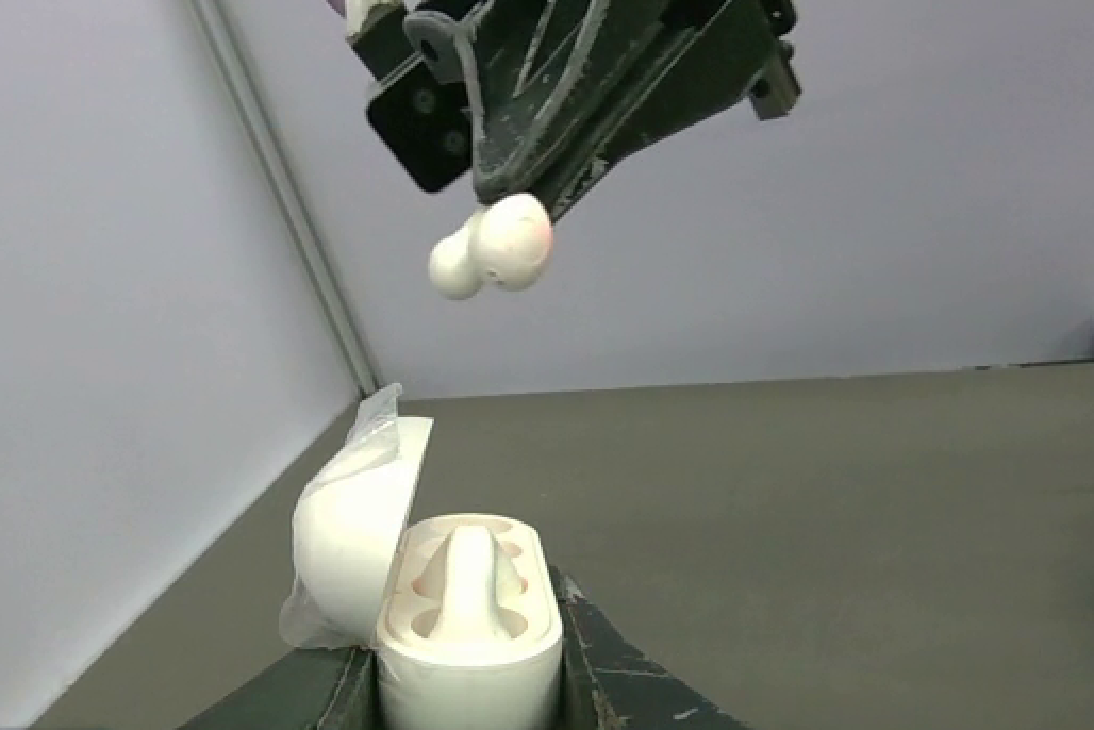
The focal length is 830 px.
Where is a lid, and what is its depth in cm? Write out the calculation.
Position in the image: (350, 516)
Endpoints: (299, 504), (402, 534)
Apparent size = √((402 - 299)² + (534 - 504)²) = 107 px
Physical size ≈ 1.4 cm
Distance from the camera = focal length × physical size / apparent size = 830 × 1.4 / 107 = 10.9 cm
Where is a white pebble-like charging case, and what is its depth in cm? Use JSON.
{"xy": [448, 592], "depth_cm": 10.9}
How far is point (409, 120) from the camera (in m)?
0.30
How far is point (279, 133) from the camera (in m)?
0.88
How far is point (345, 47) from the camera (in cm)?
78.7
